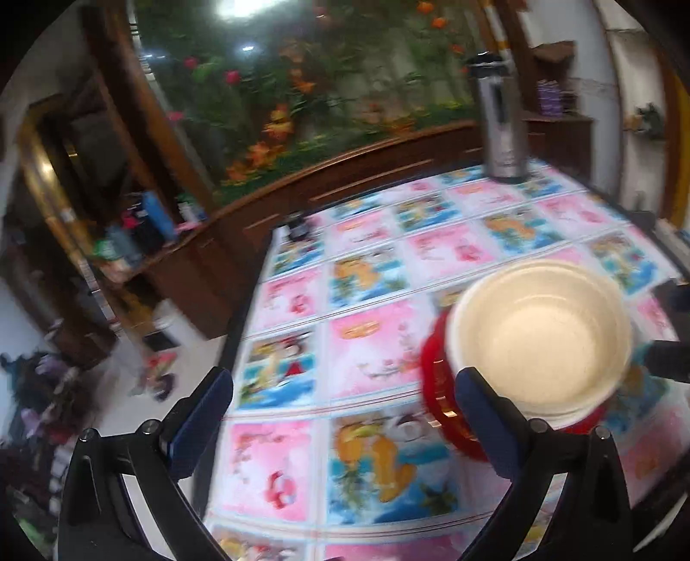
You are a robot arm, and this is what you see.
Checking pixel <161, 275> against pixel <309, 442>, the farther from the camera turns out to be pixel <161, 275>.
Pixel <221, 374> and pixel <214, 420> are 2.0 centimeters apart.
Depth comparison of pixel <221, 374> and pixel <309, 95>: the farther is pixel <309, 95>.
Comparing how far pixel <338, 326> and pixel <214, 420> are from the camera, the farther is pixel <338, 326>.
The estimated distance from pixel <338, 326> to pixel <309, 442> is 17.0 centimeters.
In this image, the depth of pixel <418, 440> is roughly 22.4 centimeters.
